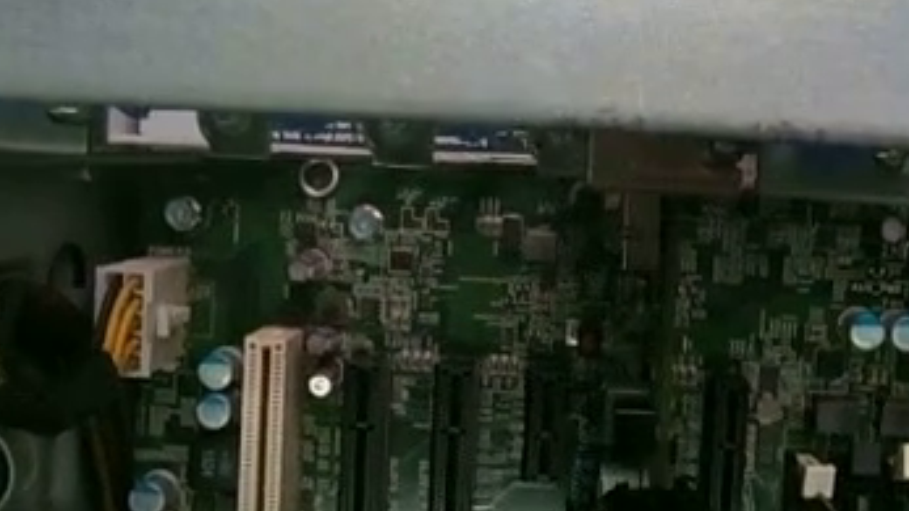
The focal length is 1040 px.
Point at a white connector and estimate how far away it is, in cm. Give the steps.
Pixel: (158, 281)
Edges: (141, 258), (141, 378)
Span in pixels = 378 - 258 = 120 px
Real span ≈ 2.5 cm
Distance = focal length * real span / span in pixels = 1040 * 2.5 / 120 = 21.7 cm
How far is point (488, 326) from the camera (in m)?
0.236
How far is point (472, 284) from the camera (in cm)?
23.6
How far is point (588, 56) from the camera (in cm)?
8.5
